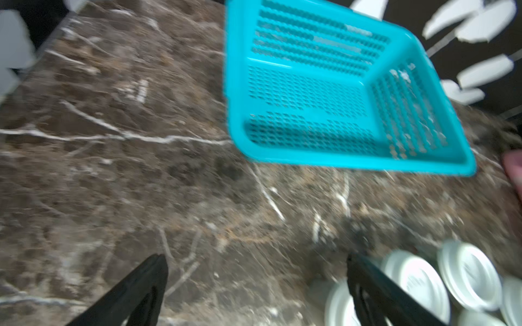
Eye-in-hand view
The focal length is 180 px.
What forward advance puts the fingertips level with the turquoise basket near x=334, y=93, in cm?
33.3

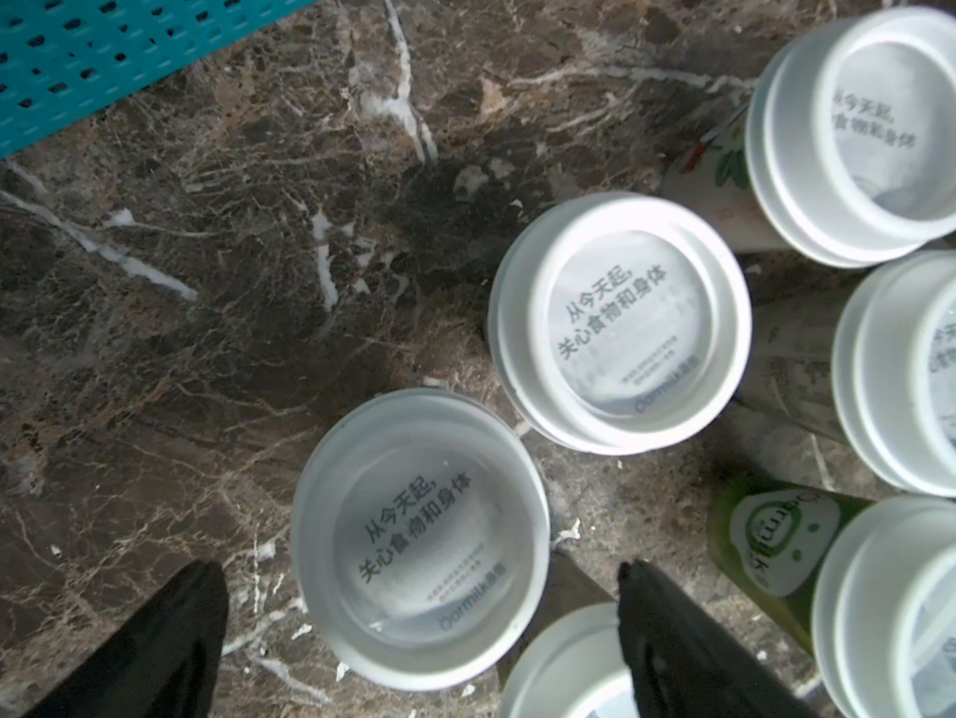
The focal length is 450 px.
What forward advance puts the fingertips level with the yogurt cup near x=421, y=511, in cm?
2.1

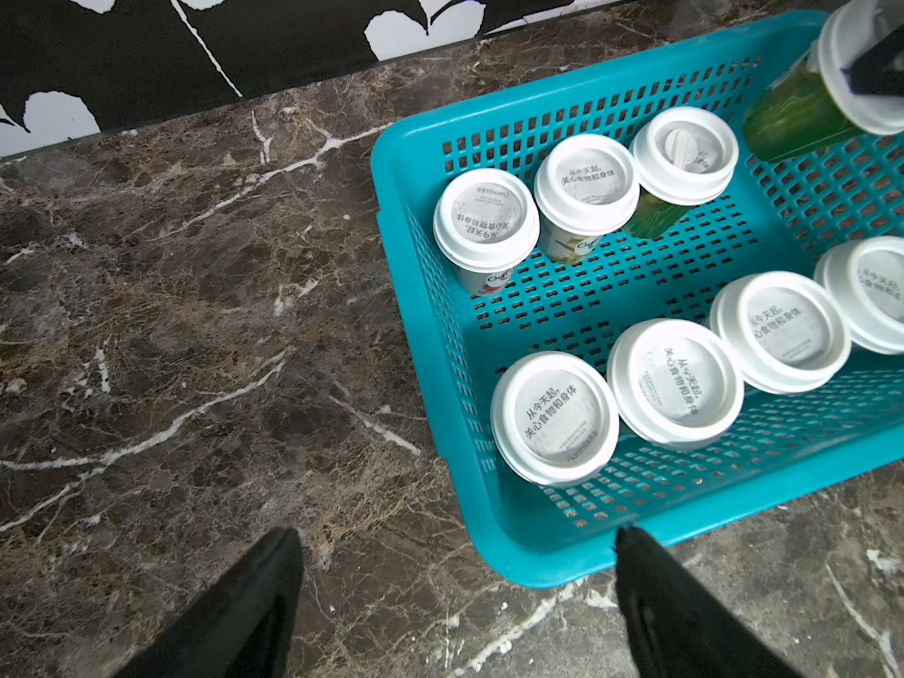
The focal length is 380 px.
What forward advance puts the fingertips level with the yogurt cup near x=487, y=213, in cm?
20.6

